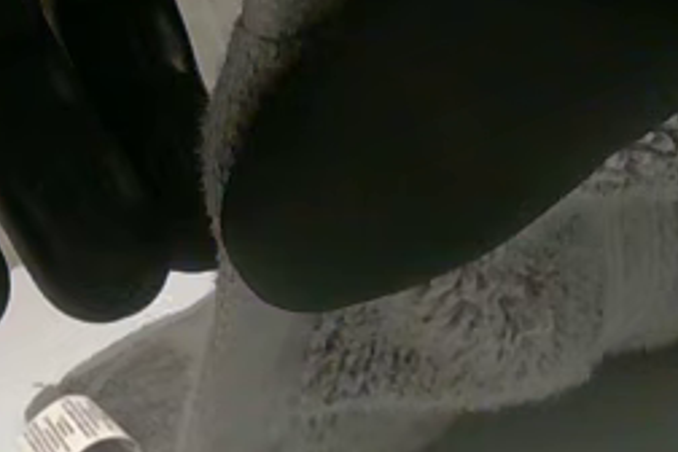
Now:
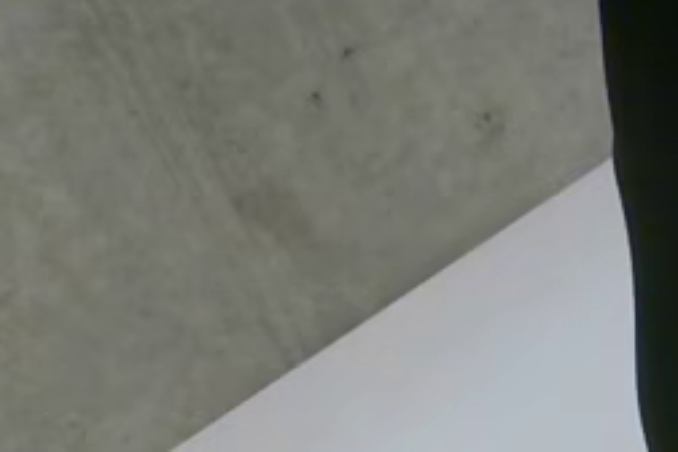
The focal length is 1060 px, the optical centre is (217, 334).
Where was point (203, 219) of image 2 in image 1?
out of view
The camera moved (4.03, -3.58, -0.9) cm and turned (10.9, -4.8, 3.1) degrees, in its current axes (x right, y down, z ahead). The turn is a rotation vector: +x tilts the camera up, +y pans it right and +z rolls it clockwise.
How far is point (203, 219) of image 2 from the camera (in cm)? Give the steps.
Match in image 1: out of view, so can't triangulate
Depth by eye ≈ 70.5 cm
